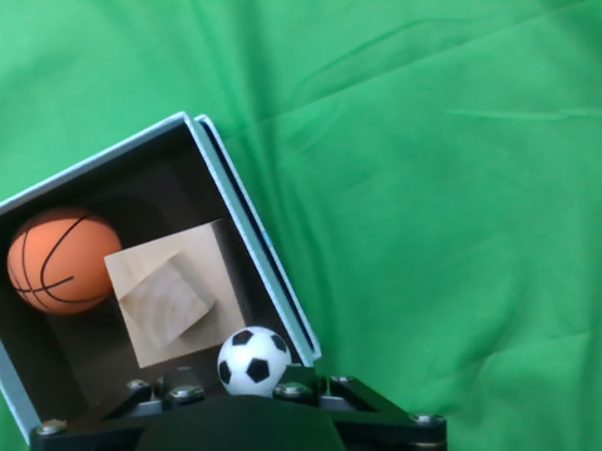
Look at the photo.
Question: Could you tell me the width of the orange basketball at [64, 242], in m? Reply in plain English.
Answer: The physical width of the orange basketball at [64, 242] comes out to 0.051 meters.

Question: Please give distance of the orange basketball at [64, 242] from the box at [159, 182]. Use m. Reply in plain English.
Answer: Straight-line distance, the orange basketball at [64, 242] to the box at [159, 182]: 0.075 meters.

